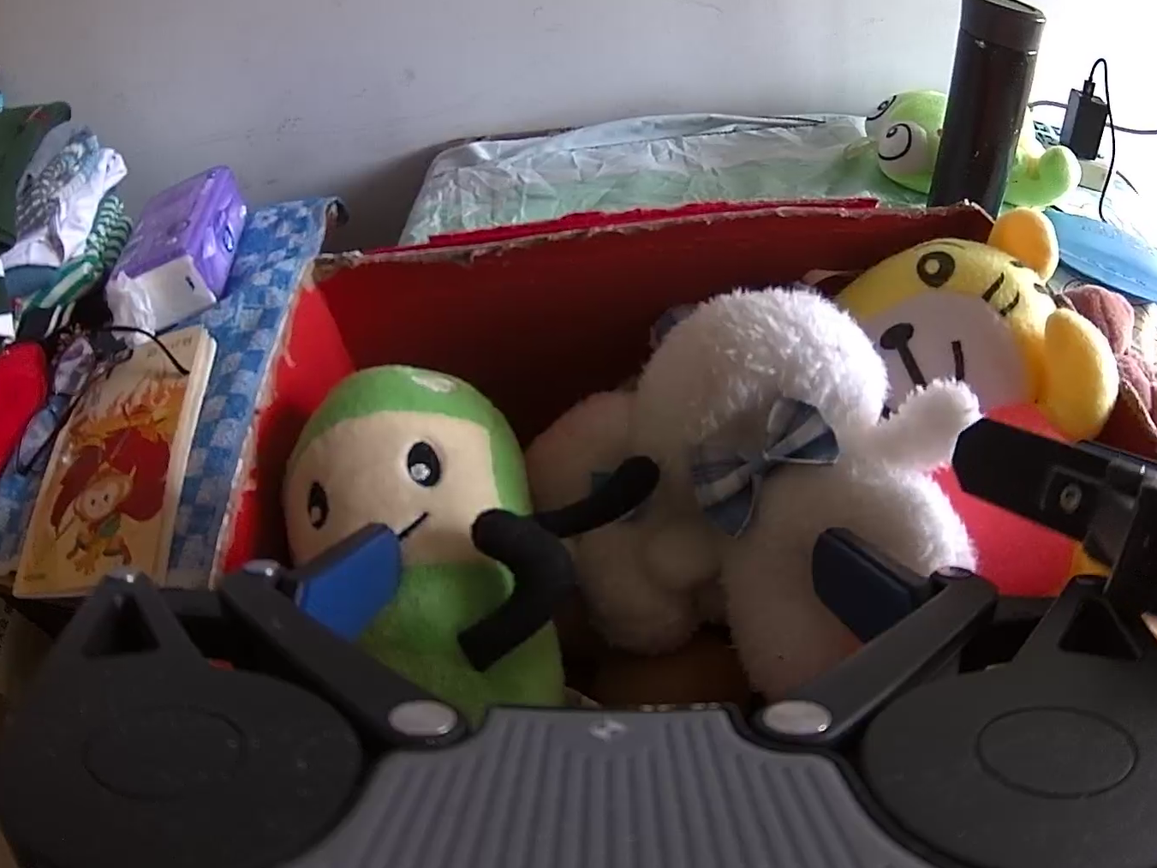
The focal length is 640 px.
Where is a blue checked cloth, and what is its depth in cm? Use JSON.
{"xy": [729, 478], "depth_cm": 16.4}
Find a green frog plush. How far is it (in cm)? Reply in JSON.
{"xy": [904, 126], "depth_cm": 46.0}
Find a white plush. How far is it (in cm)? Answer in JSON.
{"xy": [658, 575], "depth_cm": 17.9}
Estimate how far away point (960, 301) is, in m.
0.198
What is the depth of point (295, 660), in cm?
6.5
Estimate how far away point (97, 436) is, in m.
0.335
